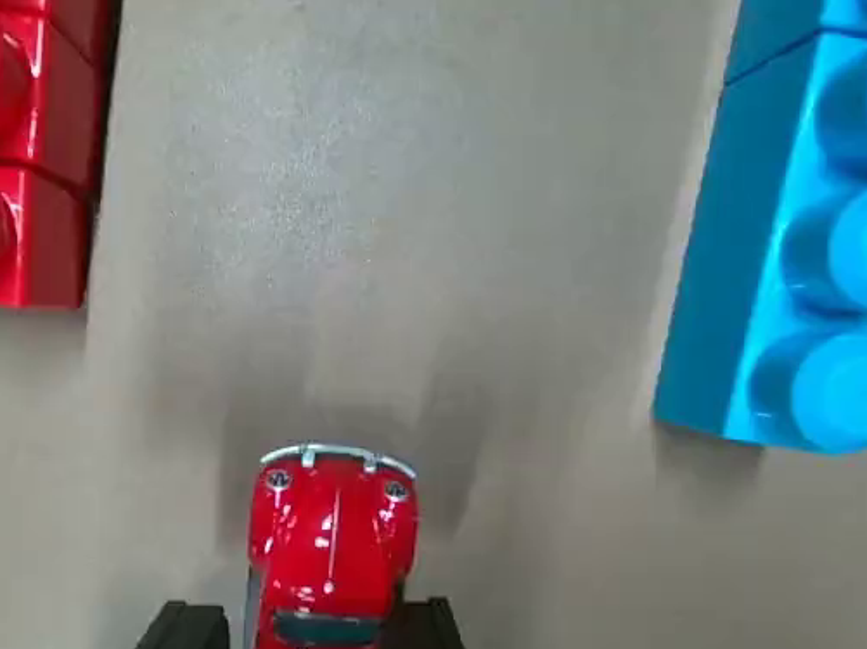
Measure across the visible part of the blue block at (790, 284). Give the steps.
Actual span ≈ 9.3 cm
Endpoints: (771, 444), (821, 35)
Apparent span = √((821 - 771)² + (444 - 35)²) = 412 px
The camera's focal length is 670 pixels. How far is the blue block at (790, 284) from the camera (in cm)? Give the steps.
Distance from the camera = focal length · actual span / apparent span = 670 · 9.3 / 412 = 15.1 cm
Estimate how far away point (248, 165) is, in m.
0.184
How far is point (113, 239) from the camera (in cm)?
18.5
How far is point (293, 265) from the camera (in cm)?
18.8
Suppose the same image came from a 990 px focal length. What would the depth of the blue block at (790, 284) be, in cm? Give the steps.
Distance from the camera = focal length · actual span / apparent span = 990 · 9.3 / 412 = 22.3 cm
